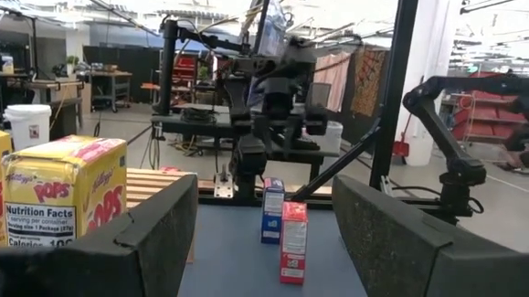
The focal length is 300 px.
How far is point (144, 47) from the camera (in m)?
5.477
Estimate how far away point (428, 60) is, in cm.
389.7
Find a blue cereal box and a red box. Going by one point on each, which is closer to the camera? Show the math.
Blue cereal box: at (274, 190), depth ≈ 59.0 cm
Red box: at (294, 219), depth ≈ 47.4 cm
Compare the depths: 47.4 < 59.0
Answer: red box
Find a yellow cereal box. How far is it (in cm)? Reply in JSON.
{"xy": [65, 175], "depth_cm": 14.7}
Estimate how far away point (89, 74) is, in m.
5.177
